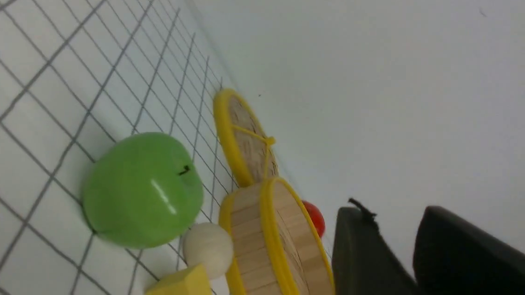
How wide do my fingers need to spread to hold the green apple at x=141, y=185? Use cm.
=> 7.9
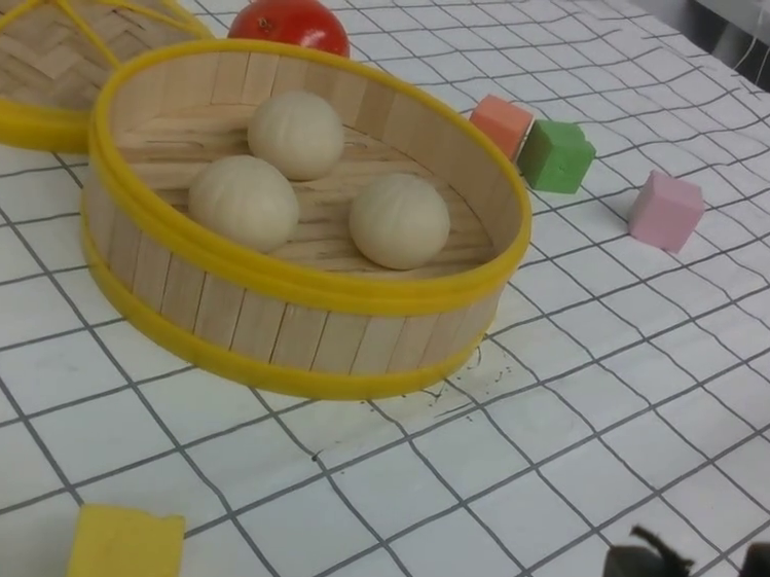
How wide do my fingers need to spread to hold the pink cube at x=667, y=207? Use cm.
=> 4.1
